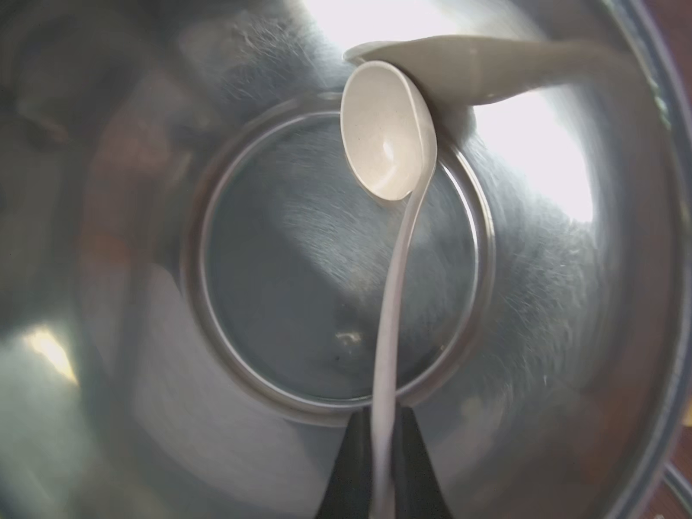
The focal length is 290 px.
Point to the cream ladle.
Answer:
[377,134]

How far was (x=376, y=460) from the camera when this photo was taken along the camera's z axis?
0.071 meters

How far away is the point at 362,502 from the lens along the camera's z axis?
2.38 inches

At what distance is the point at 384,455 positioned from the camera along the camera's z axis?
7.2cm

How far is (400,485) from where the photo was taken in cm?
6.1

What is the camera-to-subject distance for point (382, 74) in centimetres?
13.1

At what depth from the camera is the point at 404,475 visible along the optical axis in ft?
0.205
